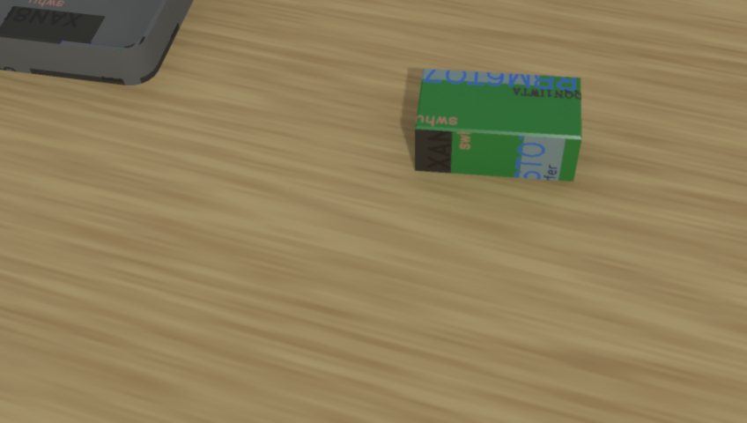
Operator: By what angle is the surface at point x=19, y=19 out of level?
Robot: 0°.
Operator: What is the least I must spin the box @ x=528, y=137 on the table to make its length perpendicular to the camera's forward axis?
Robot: 7°.
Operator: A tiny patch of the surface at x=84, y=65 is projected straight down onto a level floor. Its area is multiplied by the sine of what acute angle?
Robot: 0°.
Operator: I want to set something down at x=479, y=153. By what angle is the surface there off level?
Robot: 90°.
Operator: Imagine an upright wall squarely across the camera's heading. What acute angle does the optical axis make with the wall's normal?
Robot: 52°.
